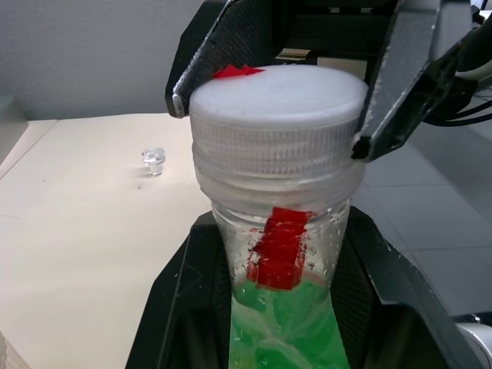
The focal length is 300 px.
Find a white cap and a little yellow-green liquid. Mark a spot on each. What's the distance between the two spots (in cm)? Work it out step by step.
White cap: at (250, 163), depth ≈ 5.4 cm
Little yellow-green liquid: at (284, 330), depth ≈ 7.9 cm
Difference across the image ≈ 4.3 cm
Depth difference = 7.9 - 5.4 = 2.5 cm
Straight-line distance = √(difference across the image² + depth difference²) = √(4.3² + 2.5²) = 5.0 cm
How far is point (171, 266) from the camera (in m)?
0.06
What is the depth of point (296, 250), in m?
0.06
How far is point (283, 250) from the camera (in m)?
0.06
